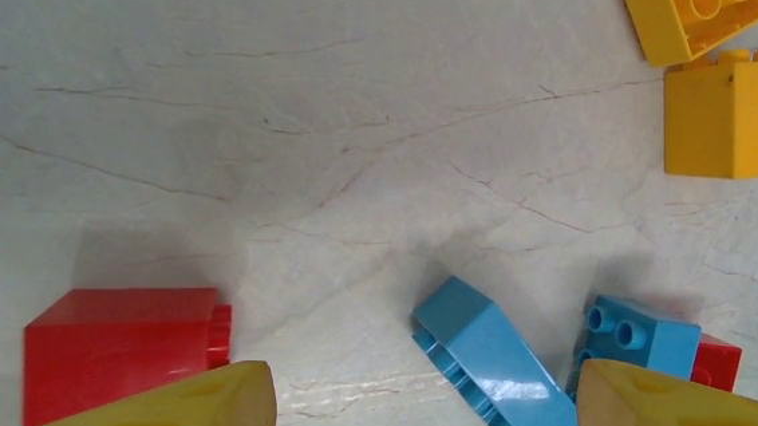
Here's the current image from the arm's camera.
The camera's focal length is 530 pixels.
<question>To move the view from the red lego at (102, 346) over to the blue lego at (465, 335), should the camera pan left or right?
1) left 2) right</question>
<answer>2</answer>
<question>Which would a vertical shutter slit moving right-to-left across the frame expose last, the blue lego at (465, 335) or the red lego at (102, 346)?
1) the blue lego 2) the red lego</question>
<answer>2</answer>
